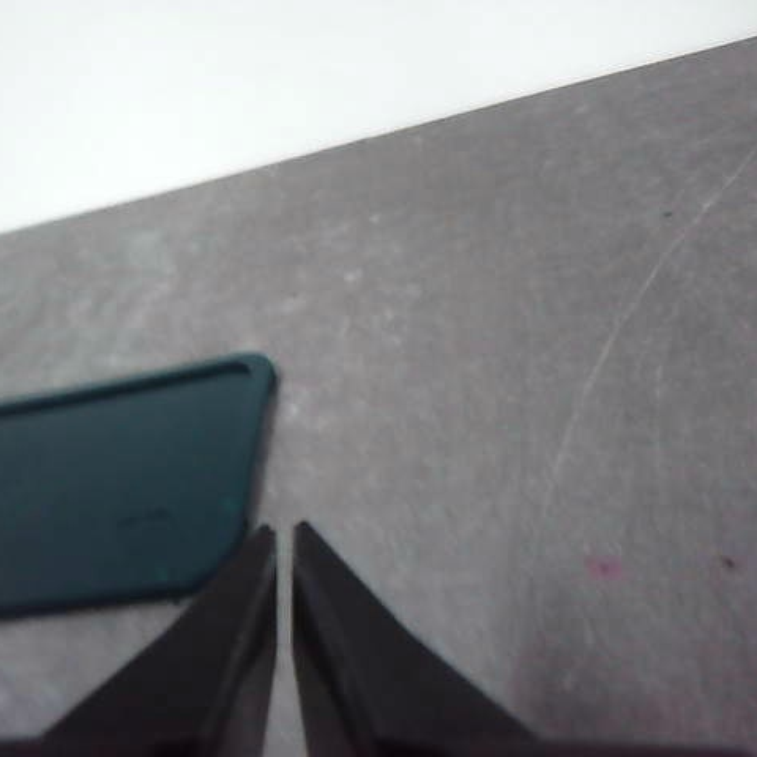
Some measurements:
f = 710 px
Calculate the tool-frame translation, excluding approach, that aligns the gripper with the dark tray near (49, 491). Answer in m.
It's 0.118 meters to the left and 0.114 meters down.
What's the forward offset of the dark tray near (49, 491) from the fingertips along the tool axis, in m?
Close to 0.214 meters.
